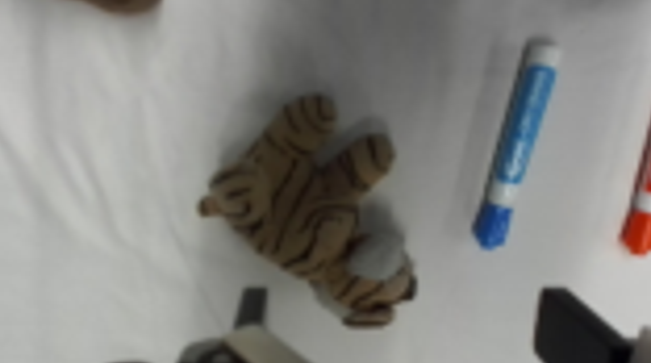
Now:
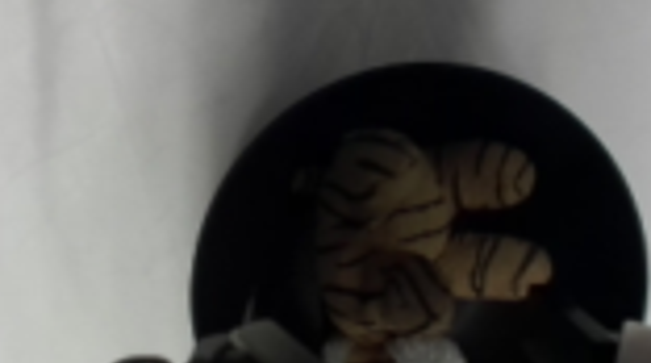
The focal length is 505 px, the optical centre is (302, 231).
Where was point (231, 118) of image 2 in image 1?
out of view
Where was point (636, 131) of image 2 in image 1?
out of view
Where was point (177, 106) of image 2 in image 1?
out of view
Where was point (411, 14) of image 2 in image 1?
out of view
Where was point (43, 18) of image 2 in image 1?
out of view
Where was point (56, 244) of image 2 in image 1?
out of view
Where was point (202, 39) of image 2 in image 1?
out of view
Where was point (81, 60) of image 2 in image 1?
out of view
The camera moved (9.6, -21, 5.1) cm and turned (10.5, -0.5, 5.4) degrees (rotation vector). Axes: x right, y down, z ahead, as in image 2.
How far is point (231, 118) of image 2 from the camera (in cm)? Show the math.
In image 1: out of view, so can't triangulate
Depth by eye ≈ 23.7 cm
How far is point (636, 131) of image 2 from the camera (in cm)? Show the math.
In image 1: out of view, so can't triangulate
Depth by eye ≈ 24.5 cm
